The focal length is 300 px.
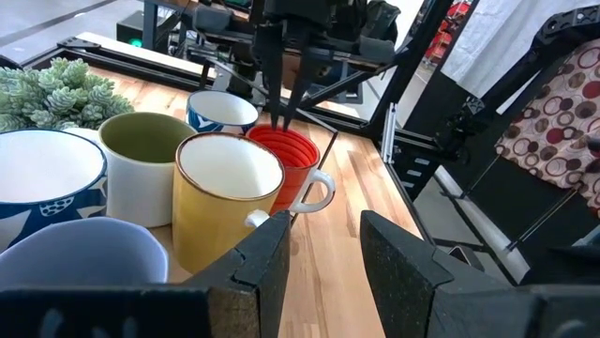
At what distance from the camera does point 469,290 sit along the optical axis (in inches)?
2.18

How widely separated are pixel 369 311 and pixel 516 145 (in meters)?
2.22

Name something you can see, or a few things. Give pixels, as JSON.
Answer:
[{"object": "red mug", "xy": [292, 161]}]

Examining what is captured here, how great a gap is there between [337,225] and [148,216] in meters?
0.29

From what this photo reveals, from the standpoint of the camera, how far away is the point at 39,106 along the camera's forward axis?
0.31 meters

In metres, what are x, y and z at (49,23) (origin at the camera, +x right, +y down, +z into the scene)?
(-2.330, -1.367, 2.771)

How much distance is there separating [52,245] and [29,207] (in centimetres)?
2.8

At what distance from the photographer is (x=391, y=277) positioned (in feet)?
0.26

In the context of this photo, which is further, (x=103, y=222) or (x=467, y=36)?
(x=467, y=36)

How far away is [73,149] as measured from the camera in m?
0.23

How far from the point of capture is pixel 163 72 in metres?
0.71

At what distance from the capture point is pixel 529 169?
1.98m

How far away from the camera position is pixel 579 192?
1722 mm

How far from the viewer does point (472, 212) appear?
2.37 meters

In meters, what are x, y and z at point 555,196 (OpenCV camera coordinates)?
(1.571, 0.156, 1.859)

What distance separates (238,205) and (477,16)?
9.395ft

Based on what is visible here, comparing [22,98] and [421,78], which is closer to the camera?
[22,98]

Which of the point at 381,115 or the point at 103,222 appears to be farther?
the point at 381,115
